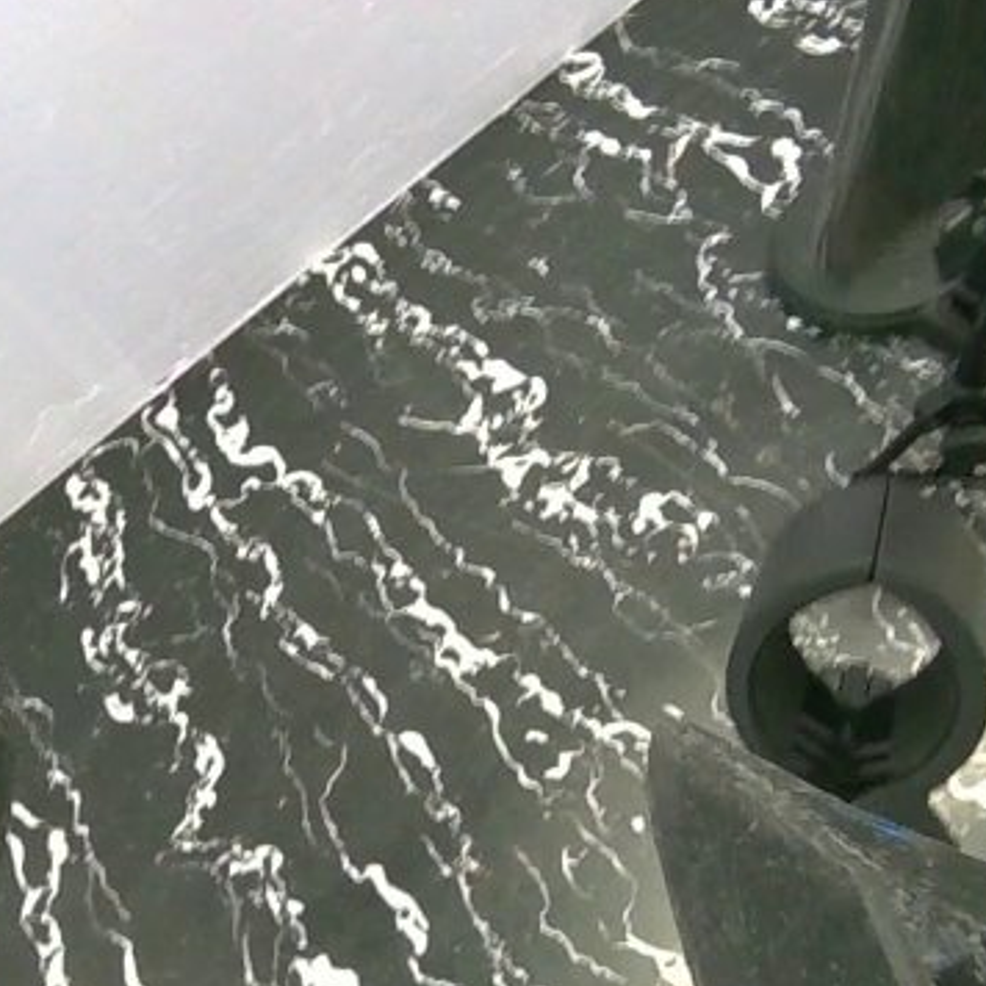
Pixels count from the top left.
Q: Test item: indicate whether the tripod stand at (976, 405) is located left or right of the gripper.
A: right
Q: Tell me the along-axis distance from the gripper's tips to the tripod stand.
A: 277 mm
